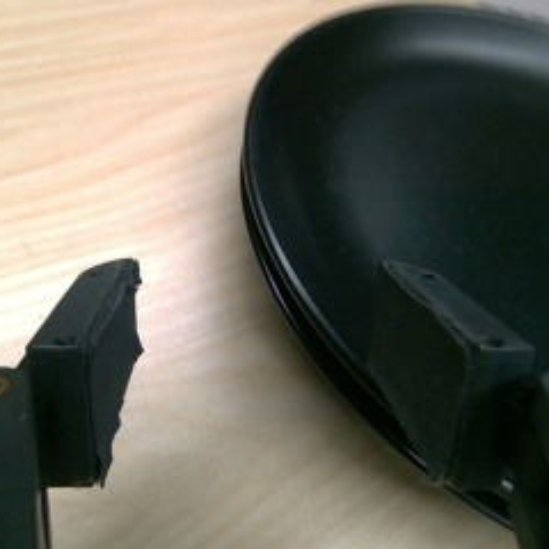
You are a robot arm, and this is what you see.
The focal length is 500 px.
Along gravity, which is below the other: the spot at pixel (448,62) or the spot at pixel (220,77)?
The spot at pixel (220,77).

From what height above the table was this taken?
14.0 cm.

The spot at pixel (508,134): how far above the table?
1.9 cm.

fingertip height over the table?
4.3 cm.

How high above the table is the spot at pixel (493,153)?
1.7 cm.

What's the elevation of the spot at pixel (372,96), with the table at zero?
2.2 cm.

